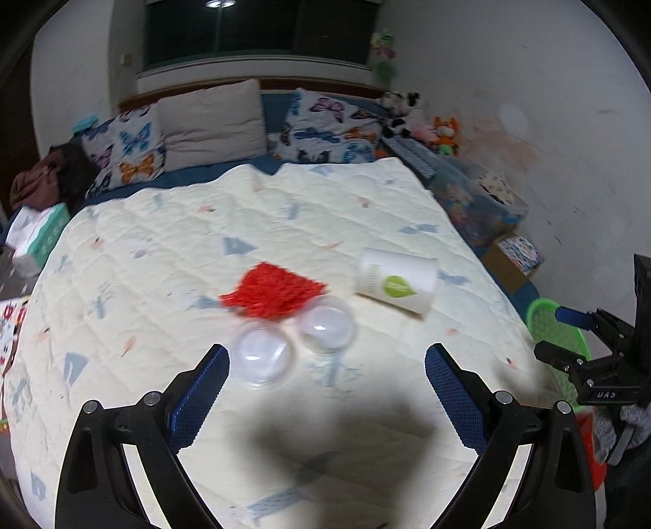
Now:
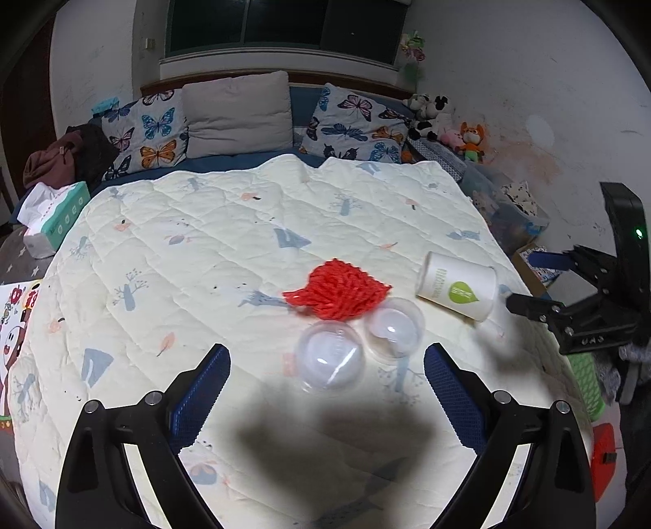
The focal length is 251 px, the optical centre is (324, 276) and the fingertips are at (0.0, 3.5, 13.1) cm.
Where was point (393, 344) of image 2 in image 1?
[321, 340]
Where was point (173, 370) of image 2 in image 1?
[135, 367]
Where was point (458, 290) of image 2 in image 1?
[392, 284]
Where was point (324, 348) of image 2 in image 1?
[256, 345]
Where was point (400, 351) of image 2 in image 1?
[331, 347]
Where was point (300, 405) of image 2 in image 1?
[234, 397]
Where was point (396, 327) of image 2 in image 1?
[327, 323]
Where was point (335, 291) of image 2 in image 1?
[259, 291]
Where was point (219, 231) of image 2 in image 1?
[176, 243]
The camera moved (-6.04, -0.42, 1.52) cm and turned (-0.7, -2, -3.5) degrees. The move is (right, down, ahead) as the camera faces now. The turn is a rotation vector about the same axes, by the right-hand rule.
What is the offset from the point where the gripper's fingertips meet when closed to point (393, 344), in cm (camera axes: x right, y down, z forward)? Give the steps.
Match in image 1: (321, 340)
Lens distortion: small
Without the rotation = (321, 340) rotated by (0.7, 2, 3.5) degrees = (326, 337)
Disparity in x = 326 − 393 = -67 px
Pixels from centre = 326 − 324 = 2 px
Depth = (focal length × move right − pixels from centre × move ahead) ÷ disparity = (251 × (-6.04) − 2 × 1.52) ÷ (-67) = (-1516.04 − 3.04) ÷ (-67) = -1519.08 ÷ (-67) = 22.7 cm
Right of the camera ≈ 6.5 cm
Down from the camera ≈ 6.4 cm
From the fingertips = (right, down, depth) − fingertips = (6.5, 6.4, 22.7) − (0.0, 3.5, 13.1) = (6.5, 2.9, 9.6) cm
Between the fingers? no
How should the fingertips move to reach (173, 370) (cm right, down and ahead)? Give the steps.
Match in image 1: (135, 367)
Lens distortion: too large to triangulate
Depth ≈ 18.5 cm
Right of the camera ≈ -13.6 cm
Down from the camera ≈ 8.4 cm
From the fingertips = (right, down, depth) − fingertips = (-13.6, 8.4, 18.5) − (0.0, 3.5, 13.1) = (-13.6, 4.9, 5.4) cm
Between the fingers? no
